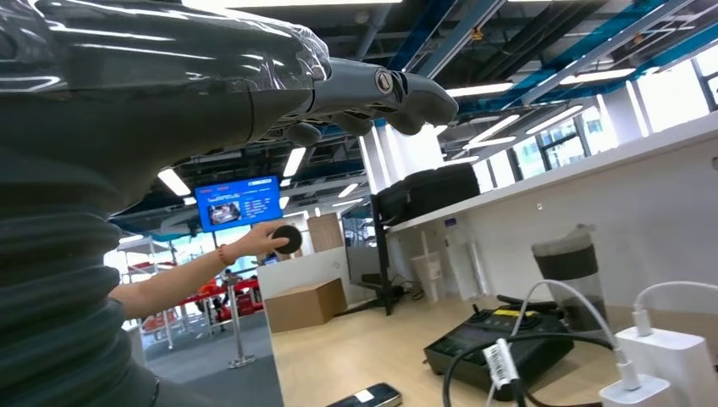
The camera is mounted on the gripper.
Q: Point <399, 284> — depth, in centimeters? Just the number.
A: 120.1
